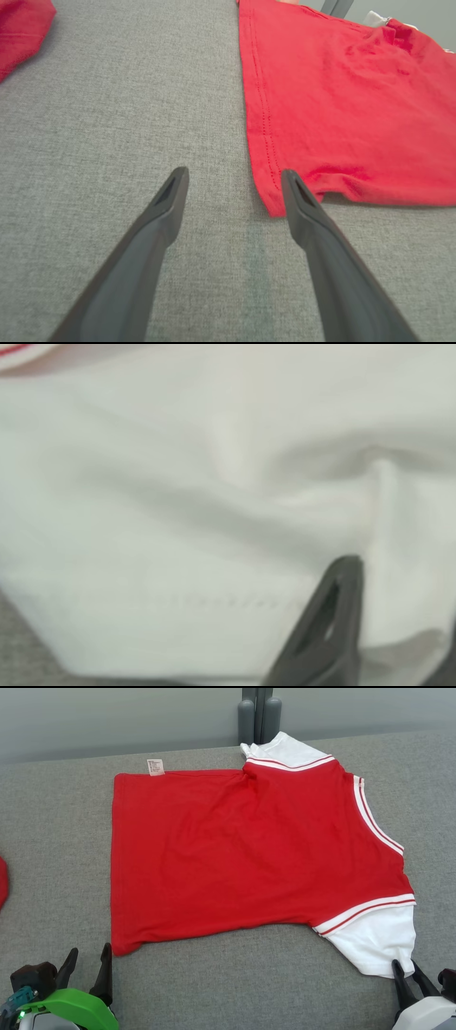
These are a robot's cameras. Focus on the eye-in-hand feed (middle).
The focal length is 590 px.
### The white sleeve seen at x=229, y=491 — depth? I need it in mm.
106

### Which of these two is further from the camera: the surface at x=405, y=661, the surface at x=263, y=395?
surface at x=263, y=395

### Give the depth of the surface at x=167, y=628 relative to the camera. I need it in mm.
102

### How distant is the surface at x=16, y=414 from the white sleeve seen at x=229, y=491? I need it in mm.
43

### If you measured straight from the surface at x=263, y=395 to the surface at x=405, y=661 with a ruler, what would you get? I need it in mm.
58

